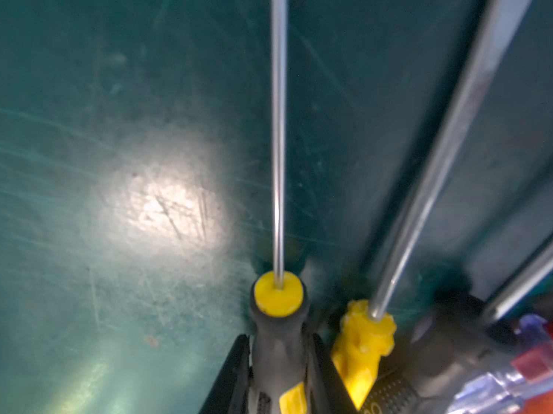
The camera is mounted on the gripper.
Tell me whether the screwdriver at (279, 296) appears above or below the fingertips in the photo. above
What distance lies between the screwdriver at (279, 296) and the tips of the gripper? roughly 3.9 centimeters
